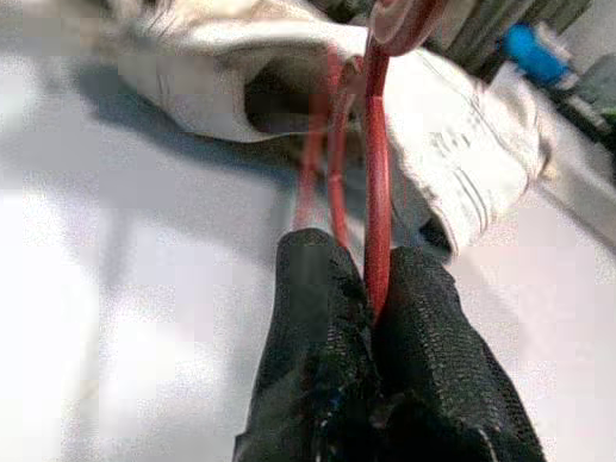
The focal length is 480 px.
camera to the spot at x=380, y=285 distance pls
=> 0.078 m.
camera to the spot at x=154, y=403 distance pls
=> 0.220 m.
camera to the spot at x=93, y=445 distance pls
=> 0.198 m.
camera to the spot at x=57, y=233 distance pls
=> 0.236 m.
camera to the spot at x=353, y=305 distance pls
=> 0.069 m.
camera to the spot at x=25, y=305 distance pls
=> 0.217 m.
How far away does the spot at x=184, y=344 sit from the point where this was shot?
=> Depth: 0.241 m.
